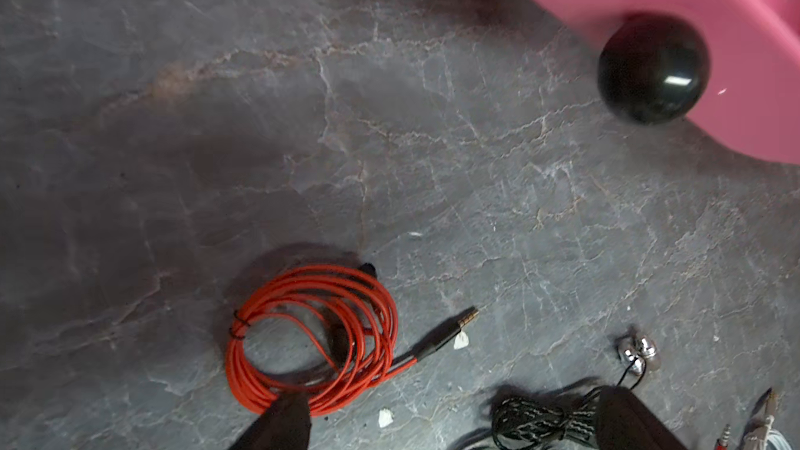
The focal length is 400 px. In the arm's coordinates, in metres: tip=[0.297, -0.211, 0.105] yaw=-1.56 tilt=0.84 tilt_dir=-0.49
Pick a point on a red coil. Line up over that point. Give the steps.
Red coil: at (316, 341)
Spot straight below the gripper: (361, 357)
Error right in the image ~ -0.017 m
Error up in the image ~ 0.006 m
Image right, in the arm's axes = (cos(yaw), sin(yaw)) = (cos(-1.56), sin(-1.56)) = (0.011, -1.000)
Image up, in the arm's axes = (-sin(yaw), cos(yaw)) = (1.000, 0.011)
Move = error right * image right + error up * image up = -0.017 * (0.011, -1.000) + 0.006 * (1.000, 0.011) = (0.006, 0.017) m
Goal = tip + move = (0.297, -0.211) + (0.006, 0.017) = (0.303, -0.194) m
Length of the move = sqrt(0.006**2 + 0.017**2) = 0.018 m
Lined up before the move (within 0.02 m)? 0.018 < 0.02, so yes
